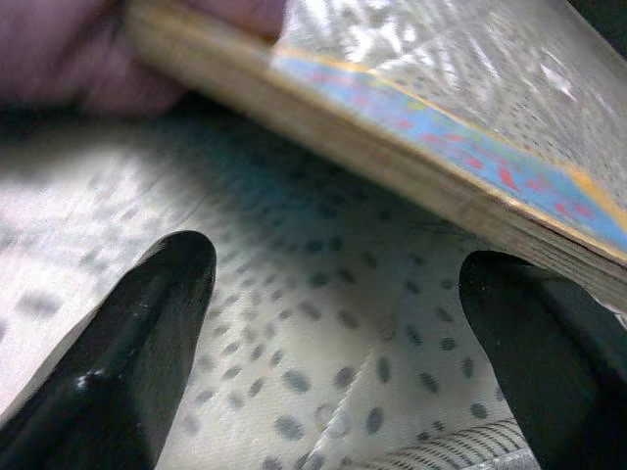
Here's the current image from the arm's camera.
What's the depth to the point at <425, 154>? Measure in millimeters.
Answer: Maybe 78 mm.
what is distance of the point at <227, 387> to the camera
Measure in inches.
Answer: 3.9 in, roughly.
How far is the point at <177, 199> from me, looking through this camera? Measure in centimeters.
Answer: 12.3 cm, roughly.
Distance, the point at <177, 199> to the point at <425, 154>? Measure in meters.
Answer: 0.078 m or so.
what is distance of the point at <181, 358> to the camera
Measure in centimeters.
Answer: Its depth is about 8.1 cm.
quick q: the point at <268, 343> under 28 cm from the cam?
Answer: Yes
